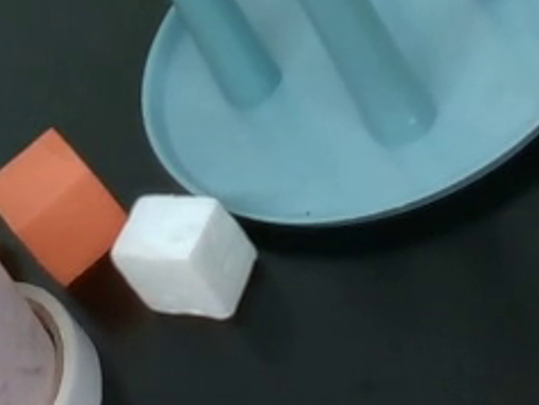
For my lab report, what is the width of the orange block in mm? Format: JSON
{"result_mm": 43}
